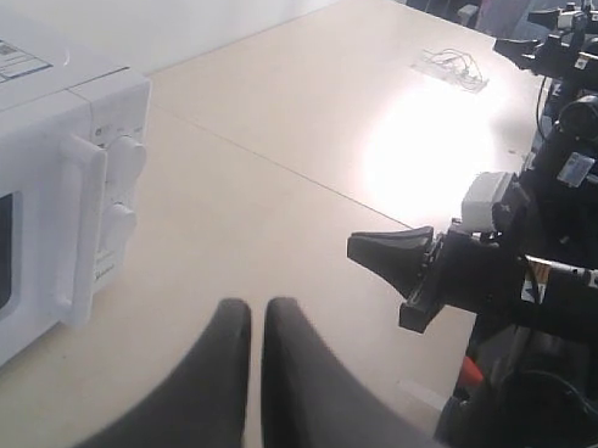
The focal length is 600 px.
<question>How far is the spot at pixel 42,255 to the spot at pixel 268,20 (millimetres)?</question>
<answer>about 1071 mm</answer>
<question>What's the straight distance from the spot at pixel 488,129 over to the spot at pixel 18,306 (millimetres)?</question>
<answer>about 1037 mm</answer>
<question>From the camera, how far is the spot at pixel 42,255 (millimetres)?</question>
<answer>about 481 mm</answer>
